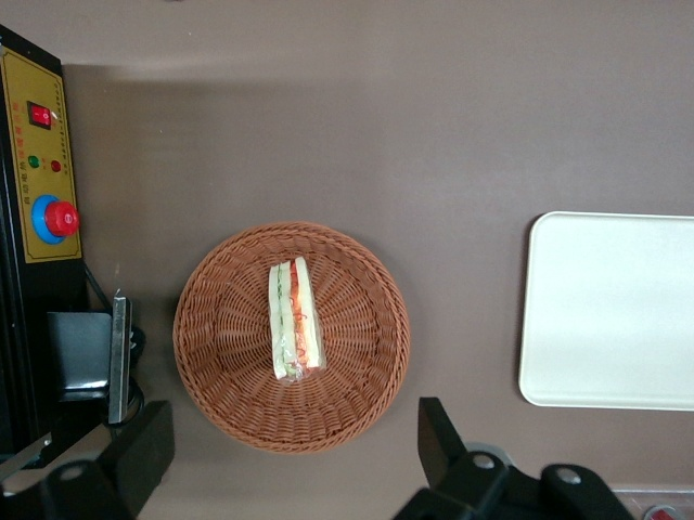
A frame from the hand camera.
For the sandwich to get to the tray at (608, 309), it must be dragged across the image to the right.
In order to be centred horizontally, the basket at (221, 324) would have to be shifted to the right.
